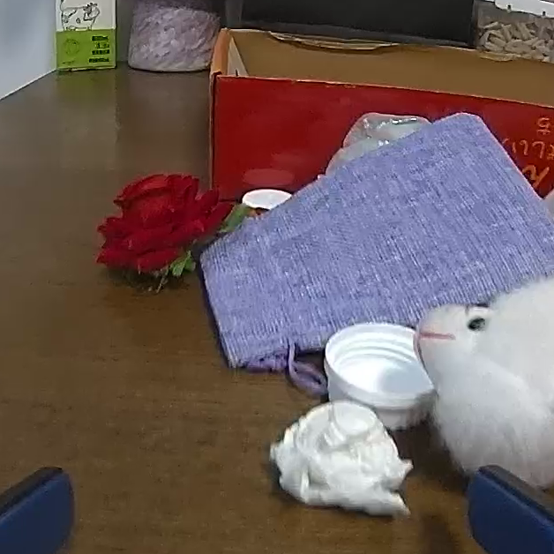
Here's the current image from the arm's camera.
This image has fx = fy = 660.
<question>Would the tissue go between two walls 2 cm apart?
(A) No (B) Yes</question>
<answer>A</answer>
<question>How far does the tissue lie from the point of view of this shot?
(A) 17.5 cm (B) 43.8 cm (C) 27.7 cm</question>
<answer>A</answer>
